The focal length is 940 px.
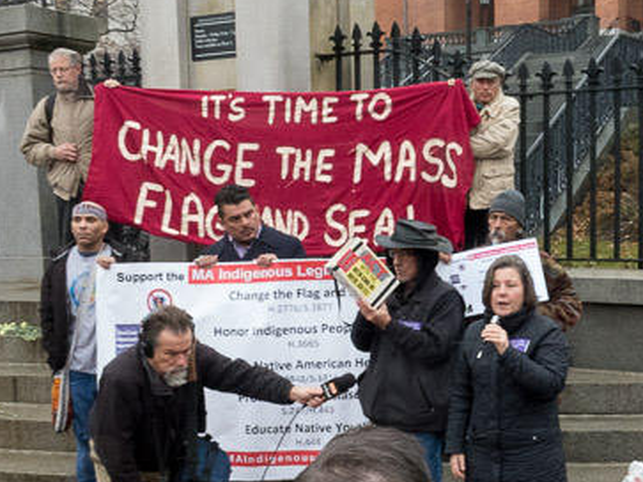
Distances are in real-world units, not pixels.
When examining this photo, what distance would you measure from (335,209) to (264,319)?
134 cm

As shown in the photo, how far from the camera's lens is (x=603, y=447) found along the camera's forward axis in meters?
6.08

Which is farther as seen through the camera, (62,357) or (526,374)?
(62,357)

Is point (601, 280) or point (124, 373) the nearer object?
point (124, 373)

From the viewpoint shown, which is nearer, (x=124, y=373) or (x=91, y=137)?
(x=124, y=373)

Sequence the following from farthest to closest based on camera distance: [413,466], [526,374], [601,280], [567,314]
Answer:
[601,280]
[567,314]
[526,374]
[413,466]

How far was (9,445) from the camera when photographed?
7.16m

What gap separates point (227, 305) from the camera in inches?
237

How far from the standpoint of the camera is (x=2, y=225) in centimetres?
1021

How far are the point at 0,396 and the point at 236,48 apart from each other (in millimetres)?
3273

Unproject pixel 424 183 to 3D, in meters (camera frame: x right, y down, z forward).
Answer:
(0.74, -0.41, 6.76)

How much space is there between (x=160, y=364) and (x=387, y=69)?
21.5ft

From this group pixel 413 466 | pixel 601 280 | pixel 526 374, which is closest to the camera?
pixel 413 466

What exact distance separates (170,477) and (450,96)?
3280mm

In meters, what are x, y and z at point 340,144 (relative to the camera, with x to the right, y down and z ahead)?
(0.15, -0.70, 6.97)

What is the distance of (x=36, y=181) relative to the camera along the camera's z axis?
9.93m

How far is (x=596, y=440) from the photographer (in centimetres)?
610

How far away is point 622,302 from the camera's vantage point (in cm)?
664

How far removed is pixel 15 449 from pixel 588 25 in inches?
1124

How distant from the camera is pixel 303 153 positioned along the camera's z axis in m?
7.04

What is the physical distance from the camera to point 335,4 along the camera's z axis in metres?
8.36

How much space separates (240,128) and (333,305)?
70.9 inches

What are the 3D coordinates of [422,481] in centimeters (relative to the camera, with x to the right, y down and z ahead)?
(19, 46, 175)
